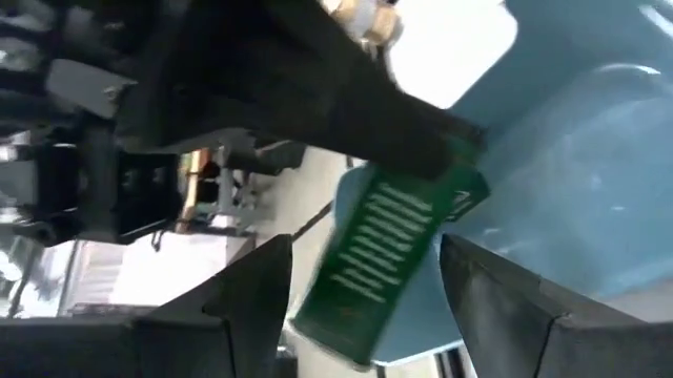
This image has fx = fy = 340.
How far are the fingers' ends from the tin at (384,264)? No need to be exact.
1 centimetre
